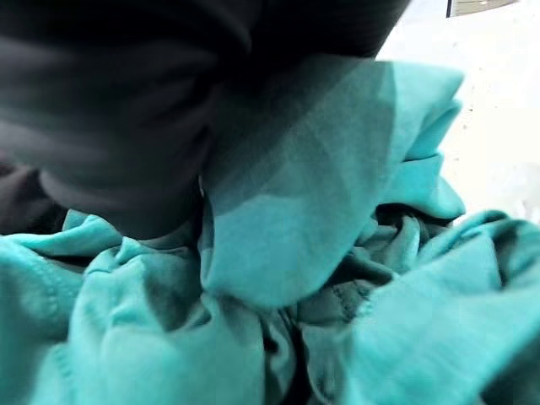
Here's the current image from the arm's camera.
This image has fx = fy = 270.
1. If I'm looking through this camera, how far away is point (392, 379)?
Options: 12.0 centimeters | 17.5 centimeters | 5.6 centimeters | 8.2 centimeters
8.2 centimeters
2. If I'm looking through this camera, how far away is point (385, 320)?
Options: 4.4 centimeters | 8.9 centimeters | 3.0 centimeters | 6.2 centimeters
8.9 centimeters
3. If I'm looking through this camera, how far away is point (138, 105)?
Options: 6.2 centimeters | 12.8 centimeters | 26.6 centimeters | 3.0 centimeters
6.2 centimeters
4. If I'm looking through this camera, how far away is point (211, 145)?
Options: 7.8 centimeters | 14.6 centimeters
7.8 centimeters
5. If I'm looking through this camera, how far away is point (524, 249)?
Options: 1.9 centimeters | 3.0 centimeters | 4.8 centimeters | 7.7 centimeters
7.7 centimeters
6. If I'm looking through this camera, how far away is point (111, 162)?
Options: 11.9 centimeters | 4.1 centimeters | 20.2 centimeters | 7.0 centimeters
7.0 centimeters
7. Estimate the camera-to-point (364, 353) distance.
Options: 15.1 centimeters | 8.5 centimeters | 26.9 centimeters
8.5 centimeters
